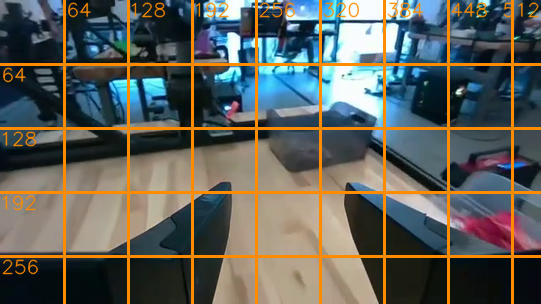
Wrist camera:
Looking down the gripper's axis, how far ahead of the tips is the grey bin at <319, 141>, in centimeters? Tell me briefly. 36.9 cm ahead.
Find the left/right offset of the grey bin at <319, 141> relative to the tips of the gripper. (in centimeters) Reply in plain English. 7.8 cm to the right to line up with the grey bin at <319, 141>.
